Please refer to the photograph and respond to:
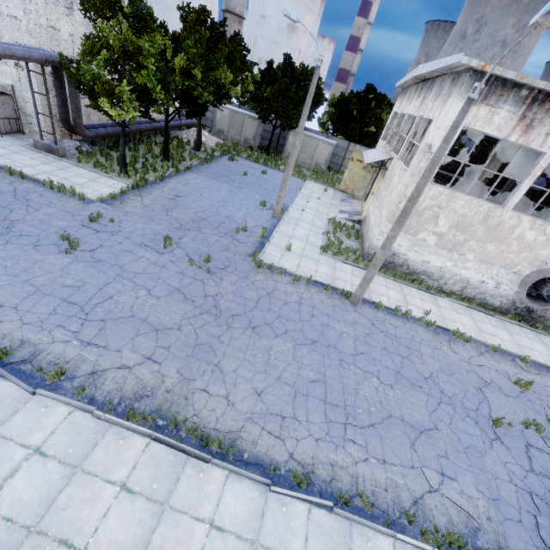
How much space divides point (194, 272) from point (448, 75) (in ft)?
51.5

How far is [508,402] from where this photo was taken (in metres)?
10.5

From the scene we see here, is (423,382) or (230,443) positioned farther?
(423,382)

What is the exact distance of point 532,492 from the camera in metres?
7.96

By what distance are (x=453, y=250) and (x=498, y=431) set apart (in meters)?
9.07

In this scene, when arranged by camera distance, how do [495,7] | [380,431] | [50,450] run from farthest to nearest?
[495,7] > [380,431] > [50,450]

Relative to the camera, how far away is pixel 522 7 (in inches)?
2589

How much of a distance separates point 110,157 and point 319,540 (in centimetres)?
2175

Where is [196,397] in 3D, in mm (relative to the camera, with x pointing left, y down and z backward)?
(2175, 3387, -7605)

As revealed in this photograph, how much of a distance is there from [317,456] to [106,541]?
4720 millimetres

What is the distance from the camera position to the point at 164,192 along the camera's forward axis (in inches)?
684

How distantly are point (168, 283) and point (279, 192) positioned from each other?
993 centimetres

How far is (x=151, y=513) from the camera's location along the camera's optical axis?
5516 mm

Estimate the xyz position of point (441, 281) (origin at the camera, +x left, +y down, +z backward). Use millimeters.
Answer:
(-9760, 378, -16141)

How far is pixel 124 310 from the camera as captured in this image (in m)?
9.30

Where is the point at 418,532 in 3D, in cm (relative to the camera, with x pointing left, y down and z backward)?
(-336, 604, -645)

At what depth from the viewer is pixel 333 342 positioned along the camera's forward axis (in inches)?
422

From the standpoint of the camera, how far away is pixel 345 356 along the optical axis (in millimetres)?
10312

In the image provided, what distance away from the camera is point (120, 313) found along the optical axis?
9.18m

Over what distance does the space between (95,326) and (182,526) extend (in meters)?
5.85

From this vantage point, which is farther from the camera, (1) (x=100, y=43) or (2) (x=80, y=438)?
(1) (x=100, y=43)

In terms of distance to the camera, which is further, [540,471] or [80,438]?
[540,471]

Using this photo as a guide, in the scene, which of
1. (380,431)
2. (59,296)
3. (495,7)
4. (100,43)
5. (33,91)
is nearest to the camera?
(380,431)
